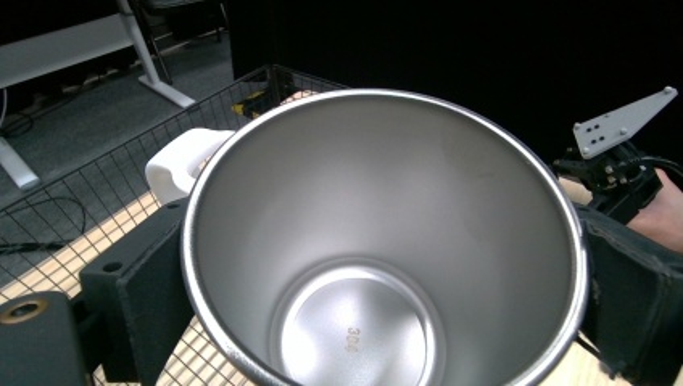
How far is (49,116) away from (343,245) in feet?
7.375

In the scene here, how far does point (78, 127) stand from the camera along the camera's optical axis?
1.685m

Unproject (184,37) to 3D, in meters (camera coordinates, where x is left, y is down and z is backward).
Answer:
(1.065, -1.055, -2.352)

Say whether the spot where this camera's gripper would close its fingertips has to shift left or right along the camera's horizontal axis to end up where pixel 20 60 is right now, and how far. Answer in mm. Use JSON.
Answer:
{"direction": "left", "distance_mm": 1445}

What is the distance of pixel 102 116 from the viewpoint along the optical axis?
1752mm

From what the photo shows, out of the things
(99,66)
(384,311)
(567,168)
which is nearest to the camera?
(384,311)

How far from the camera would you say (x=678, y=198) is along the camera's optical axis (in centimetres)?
34.4

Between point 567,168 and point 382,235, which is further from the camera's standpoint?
point 567,168

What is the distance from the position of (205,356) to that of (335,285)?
265 mm

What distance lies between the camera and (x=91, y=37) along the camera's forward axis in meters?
1.686

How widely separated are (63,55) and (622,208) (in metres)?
2.173

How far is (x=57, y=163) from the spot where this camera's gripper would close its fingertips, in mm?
1856

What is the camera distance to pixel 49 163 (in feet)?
4.897

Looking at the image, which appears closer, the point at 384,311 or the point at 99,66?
the point at 384,311

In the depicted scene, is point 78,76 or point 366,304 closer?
point 366,304

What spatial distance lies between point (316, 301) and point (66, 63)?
83.90 inches

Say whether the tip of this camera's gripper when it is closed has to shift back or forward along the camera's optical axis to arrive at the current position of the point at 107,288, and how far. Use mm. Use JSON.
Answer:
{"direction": "back", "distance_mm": 55}

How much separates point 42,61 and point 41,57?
2.2 centimetres

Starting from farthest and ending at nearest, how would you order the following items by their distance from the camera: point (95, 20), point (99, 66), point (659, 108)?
point (99, 66), point (95, 20), point (659, 108)

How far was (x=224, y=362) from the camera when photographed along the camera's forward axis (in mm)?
312

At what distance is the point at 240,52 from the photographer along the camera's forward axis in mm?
1525

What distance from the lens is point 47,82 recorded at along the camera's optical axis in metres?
1.854

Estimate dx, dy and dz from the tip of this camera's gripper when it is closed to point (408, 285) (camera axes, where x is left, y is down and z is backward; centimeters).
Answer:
(-1.2, 2.3, 0.0)

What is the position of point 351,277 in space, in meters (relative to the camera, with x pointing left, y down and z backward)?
(-0.003, 0.028, -0.117)

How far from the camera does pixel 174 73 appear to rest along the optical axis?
2.075 metres

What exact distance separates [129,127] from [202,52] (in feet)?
2.842

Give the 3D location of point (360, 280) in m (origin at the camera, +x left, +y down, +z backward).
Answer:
(-0.006, 0.029, -0.117)
